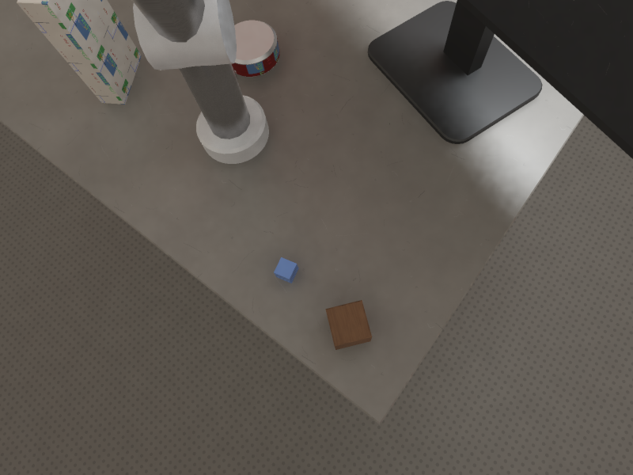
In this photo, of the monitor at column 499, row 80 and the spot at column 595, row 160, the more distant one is the spot at column 595, row 160.
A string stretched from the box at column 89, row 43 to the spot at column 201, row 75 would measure 21.7 cm.
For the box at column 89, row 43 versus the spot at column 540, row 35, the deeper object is the box at column 89, row 43.
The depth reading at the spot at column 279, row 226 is 56.6 cm.
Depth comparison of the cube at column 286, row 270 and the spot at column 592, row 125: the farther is the spot at column 592, row 125.
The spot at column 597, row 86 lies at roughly 43.2 cm from the camera.
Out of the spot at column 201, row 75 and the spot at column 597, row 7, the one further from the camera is the spot at column 201, row 75.
